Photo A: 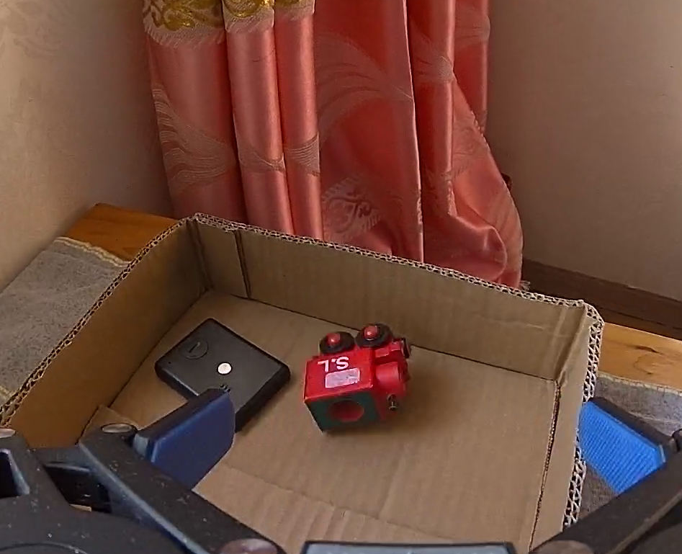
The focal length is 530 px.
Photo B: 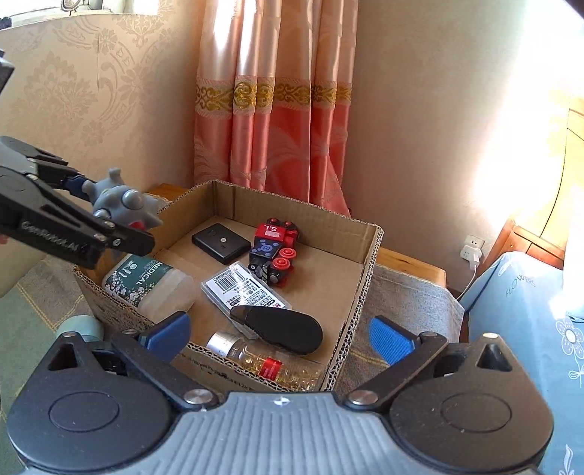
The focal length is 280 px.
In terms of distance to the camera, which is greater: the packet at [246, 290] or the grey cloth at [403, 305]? The grey cloth
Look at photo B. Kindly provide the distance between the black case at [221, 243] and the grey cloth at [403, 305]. 24.9 centimeters
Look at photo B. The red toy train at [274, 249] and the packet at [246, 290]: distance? 6.5 centimeters
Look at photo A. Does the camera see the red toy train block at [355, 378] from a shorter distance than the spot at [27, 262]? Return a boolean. True
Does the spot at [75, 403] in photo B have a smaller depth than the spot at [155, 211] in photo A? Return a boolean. True
